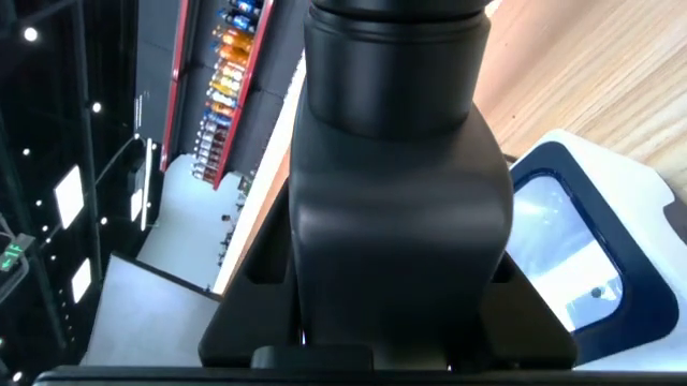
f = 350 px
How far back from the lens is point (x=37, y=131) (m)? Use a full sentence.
Measured from the camera, point (x=37, y=131) is 3.375 meters away.
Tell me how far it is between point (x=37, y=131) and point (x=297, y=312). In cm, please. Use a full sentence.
Taking depth into account, point (x=37, y=131) and point (x=297, y=312) are 443.9 centimeters apart.
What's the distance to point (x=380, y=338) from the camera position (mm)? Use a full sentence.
Point (x=380, y=338) lies at roughly 76 millimeters from the camera.
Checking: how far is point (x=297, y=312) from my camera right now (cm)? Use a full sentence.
Point (x=297, y=312) has a depth from the camera of 7.9 centimeters.
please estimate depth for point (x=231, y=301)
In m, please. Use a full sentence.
From the viewpoint of this photo, point (x=231, y=301) is 0.076 meters away.
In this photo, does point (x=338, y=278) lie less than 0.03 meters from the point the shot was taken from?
no
